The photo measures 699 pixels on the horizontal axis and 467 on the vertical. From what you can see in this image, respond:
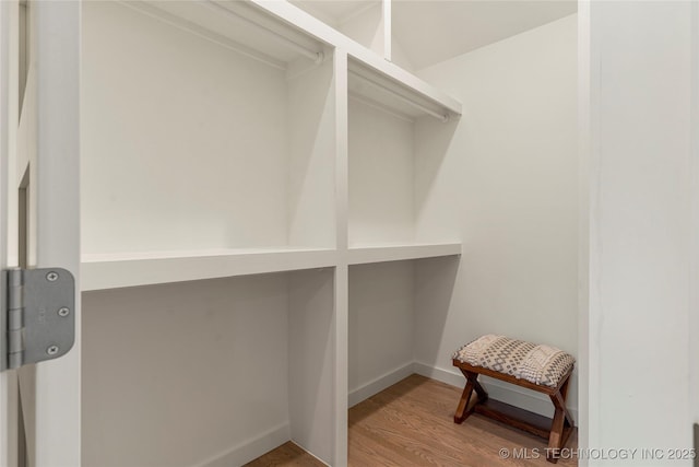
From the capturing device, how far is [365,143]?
86.3 inches

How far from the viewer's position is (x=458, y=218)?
2.32 m

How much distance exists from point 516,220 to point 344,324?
1.27 metres

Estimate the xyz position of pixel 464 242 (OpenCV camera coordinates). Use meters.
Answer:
(0.78, 0.06, 2.30)

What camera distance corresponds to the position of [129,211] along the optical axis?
1.26 metres

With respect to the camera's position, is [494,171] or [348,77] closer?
[348,77]

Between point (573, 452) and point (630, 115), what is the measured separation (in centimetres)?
193

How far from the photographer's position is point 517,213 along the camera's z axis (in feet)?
6.80

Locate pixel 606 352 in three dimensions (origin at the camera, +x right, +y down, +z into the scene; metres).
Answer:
(0.26, 0.12, 0.34)

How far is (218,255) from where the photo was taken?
45.3 inches

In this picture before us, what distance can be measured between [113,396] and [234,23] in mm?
1497

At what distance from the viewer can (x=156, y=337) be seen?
1.33m

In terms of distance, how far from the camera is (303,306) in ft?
5.49

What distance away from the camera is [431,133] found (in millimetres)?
2449

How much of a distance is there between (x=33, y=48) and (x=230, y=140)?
1.25 m

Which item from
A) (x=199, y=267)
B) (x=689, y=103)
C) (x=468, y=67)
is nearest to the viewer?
(x=689, y=103)

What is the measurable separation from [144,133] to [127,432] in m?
1.12

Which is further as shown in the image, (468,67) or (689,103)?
(468,67)

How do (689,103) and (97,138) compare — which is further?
(97,138)

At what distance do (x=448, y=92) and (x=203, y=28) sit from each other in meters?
1.62

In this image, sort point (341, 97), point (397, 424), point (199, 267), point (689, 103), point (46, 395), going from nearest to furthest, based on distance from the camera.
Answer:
point (689, 103) < point (46, 395) < point (199, 267) < point (341, 97) < point (397, 424)

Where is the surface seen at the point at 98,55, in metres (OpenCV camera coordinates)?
(-0.88, -0.62, 1.18)

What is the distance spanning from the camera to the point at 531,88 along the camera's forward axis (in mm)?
2016
